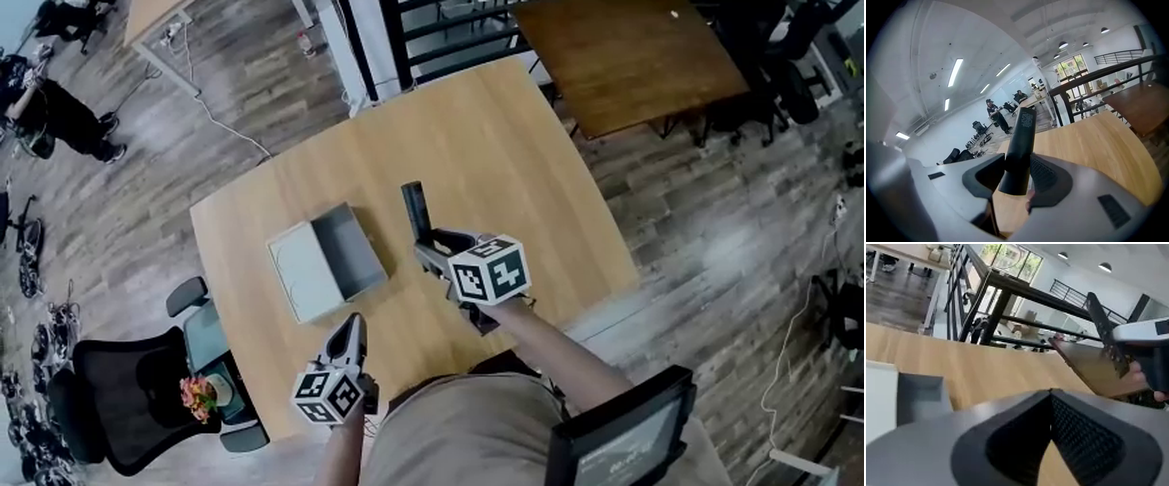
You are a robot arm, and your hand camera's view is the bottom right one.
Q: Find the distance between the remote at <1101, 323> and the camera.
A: 23.4 centimetres.
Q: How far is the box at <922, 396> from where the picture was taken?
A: 44.4 centimetres.
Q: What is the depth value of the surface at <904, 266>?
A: 296.1 centimetres.
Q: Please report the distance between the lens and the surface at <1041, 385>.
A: 71.3 centimetres.
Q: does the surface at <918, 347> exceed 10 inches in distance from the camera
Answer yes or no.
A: Yes.
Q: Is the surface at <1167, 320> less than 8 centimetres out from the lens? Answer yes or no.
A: No.
